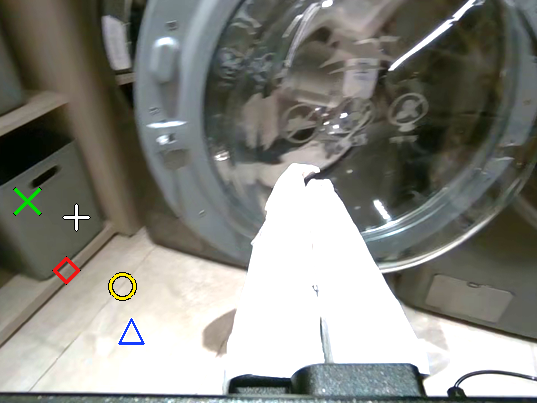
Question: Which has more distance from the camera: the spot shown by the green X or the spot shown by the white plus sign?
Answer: The spot shown by the white plus sign.

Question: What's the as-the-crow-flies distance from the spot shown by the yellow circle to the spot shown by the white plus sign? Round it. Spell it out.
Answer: Twenty-four centimetres.

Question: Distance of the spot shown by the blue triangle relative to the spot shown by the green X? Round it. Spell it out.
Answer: Forty-one centimetres.

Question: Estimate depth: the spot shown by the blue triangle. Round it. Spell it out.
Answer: Ninety centimetres.

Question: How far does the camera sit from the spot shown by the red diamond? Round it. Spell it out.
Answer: One hundred two centimetres.

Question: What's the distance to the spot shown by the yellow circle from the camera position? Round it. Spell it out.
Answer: One hundred one centimetres.

